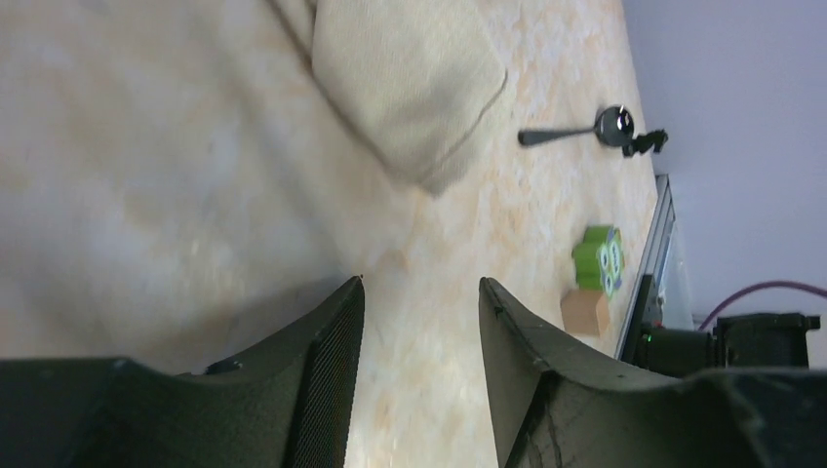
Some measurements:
### With pixel x increasing to the right, is the small wooden block at pixel <584, 306>'s x-coordinate minus the image centre's x positive or negative?
[A] positive
[B] negative
[A]

### The small wooden block at pixel <584, 306> would fall on which page of a book spread, right or left, if the image is printed as-is?
[A] left
[B] right
[B]

